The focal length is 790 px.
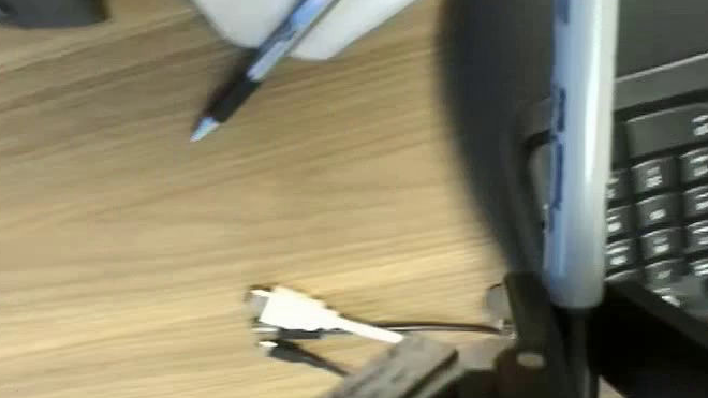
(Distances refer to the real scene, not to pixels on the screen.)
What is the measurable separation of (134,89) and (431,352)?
22.7cm

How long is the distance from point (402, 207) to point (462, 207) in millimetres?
28

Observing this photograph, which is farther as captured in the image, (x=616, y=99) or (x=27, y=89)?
(x=27, y=89)

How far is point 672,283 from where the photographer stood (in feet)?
1.11

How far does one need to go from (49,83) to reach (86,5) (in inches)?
2.22

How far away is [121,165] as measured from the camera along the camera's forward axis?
0.35 metres

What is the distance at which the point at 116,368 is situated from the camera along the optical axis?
17.81 inches

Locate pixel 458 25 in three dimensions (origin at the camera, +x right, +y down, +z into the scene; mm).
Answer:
(38, -63, 288)

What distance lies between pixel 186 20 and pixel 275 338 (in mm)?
193

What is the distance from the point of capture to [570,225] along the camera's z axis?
0.15m

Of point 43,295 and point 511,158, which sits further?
point 43,295

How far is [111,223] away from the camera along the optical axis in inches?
14.61

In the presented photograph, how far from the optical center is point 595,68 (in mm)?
143

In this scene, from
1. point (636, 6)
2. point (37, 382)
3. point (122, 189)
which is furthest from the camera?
point (37, 382)

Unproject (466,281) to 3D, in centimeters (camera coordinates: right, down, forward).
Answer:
(5.8, 4.3, 40.4)

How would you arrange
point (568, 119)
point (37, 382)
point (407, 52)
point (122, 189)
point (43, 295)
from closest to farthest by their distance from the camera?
point (568, 119)
point (407, 52)
point (122, 189)
point (43, 295)
point (37, 382)

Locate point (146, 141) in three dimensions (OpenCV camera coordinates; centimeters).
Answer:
(-8.4, -2.3, 33.6)

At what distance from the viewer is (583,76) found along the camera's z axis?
0.14 meters

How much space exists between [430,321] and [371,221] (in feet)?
0.28

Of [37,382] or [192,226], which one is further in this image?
[37,382]

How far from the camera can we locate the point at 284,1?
280 mm

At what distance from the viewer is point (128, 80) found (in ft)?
1.03

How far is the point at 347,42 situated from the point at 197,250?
0.464 ft
